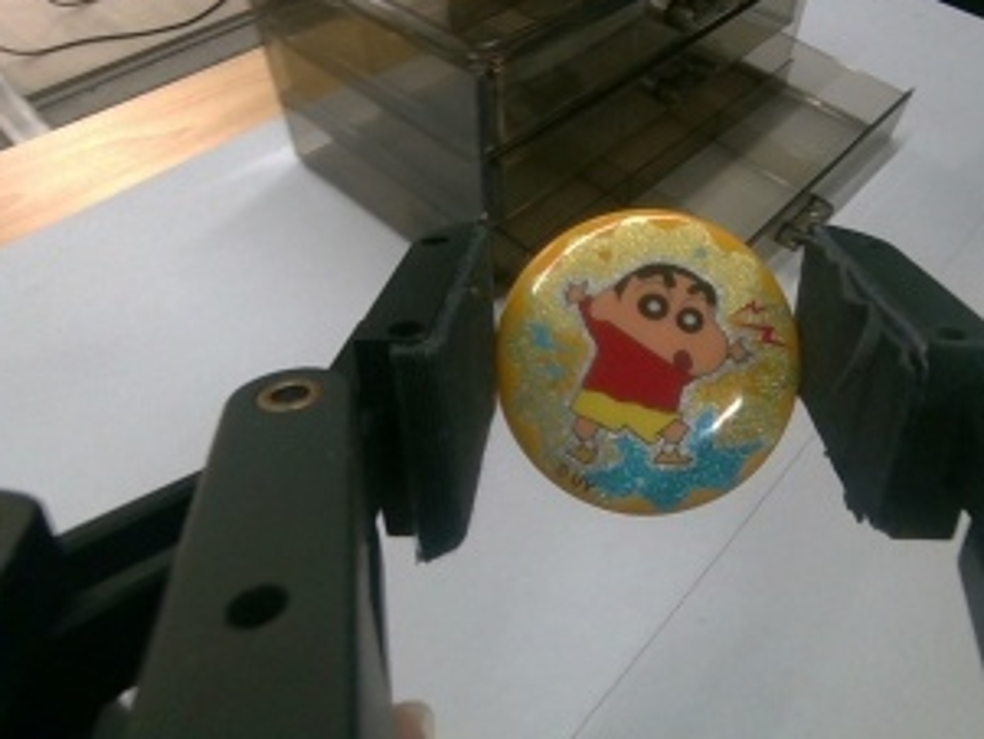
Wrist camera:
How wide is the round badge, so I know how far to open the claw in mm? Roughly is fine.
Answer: 40
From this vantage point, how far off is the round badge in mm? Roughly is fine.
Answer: 94
